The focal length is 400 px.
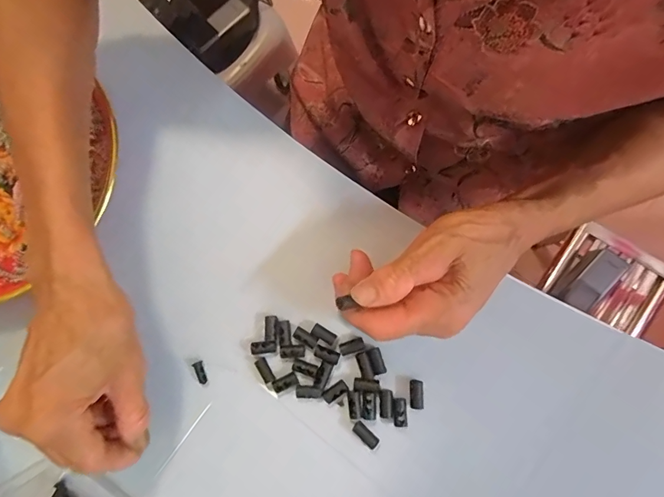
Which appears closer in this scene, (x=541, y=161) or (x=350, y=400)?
(x=350, y=400)

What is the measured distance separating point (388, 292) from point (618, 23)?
0.170 metres

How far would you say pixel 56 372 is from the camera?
20.5 centimetres

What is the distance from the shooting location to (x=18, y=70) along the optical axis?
0.211 metres

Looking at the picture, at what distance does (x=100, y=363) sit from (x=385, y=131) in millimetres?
302

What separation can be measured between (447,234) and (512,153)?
0.622 ft

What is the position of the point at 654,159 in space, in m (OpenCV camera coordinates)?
(0.224, -0.063, 0.297)

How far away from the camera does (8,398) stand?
20.4 centimetres

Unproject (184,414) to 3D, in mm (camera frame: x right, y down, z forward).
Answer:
(-108, 121, 291)

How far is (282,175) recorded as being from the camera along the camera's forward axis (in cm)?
34.5

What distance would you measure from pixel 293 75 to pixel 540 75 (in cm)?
30.8

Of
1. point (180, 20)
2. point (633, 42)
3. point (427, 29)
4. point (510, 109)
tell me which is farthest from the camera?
point (180, 20)

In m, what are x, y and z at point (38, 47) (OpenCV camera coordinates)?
(-0.168, -0.115, 0.216)

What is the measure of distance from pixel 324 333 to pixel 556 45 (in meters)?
0.219

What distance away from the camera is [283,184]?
13.50 inches

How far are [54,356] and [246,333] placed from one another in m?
0.125

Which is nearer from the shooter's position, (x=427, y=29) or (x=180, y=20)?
(x=427, y=29)

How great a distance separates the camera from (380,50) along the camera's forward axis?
30.0 centimetres

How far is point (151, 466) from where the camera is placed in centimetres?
28.3

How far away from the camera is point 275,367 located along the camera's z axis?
290 millimetres

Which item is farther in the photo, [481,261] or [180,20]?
[180,20]

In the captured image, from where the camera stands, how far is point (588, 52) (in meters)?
0.212

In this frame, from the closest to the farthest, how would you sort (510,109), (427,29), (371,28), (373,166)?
1. (427,29)
2. (510,109)
3. (371,28)
4. (373,166)
